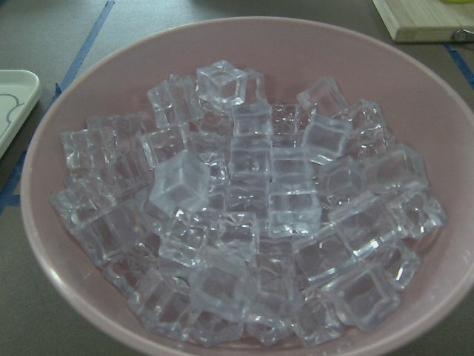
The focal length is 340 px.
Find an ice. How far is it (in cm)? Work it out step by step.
Position in the image: (364, 298)
Opposite edges: (337, 315), (389, 283)
Apparent size = sqrt((389 - 337)^2 + (315 - 283)^2) = 61 px
Real size ≈ 2.6 cm
Distance = focal length * real size / apparent size = 340 * 2.6 / 61 = 14.5 cm
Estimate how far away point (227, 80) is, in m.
0.211
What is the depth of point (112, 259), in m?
0.160
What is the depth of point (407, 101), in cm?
19.5
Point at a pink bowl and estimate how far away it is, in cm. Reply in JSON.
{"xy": [295, 51], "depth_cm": 22.6}
